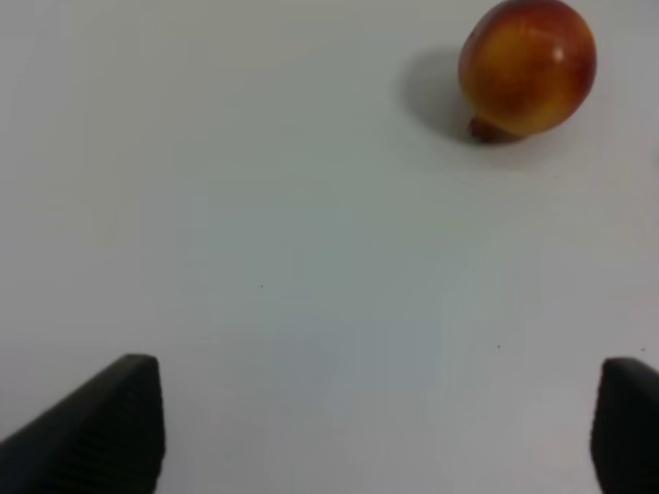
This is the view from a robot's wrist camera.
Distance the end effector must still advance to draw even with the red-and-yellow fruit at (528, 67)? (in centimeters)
26.3 centimeters
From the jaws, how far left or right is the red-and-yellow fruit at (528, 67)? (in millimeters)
Right 91 millimeters
